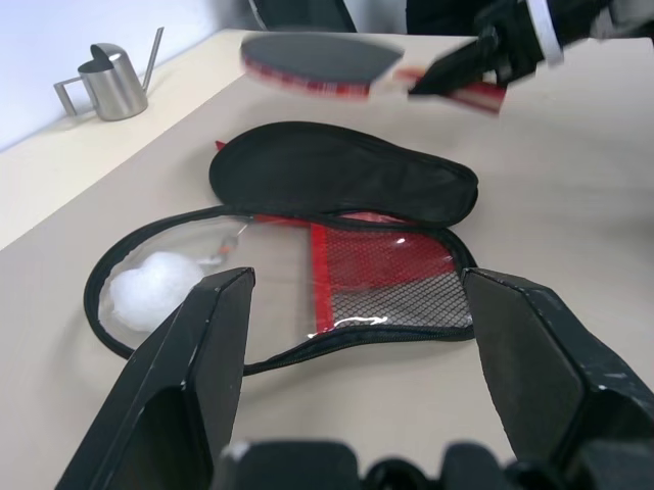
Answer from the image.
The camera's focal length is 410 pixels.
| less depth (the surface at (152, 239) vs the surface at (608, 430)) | the surface at (608, 430) |
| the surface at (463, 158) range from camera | 40.1 cm |
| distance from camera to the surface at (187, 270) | 27.7 cm |
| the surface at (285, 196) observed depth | 37.1 cm |
